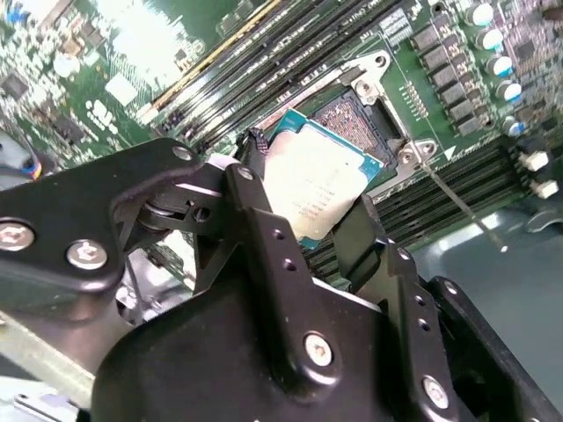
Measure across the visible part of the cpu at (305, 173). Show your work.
True size ≈ 4.5 cm
Endpoints: (270, 146), (349, 209)
Size in pixels = √((349 − 270)² + (209 − 146)²) = 101 px
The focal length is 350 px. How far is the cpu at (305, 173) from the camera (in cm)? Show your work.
Distance = focal length × true size / size in pixels = 350 × 4.5 / 101 = 15.6 cm
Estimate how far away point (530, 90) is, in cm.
17.5
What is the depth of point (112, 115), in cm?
19.1
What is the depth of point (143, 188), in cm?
8.8
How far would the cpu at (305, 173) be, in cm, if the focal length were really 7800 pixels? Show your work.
Distance = focal length × true size / size in pixels = 7800 × 4.5 / 101 = 347.5 cm
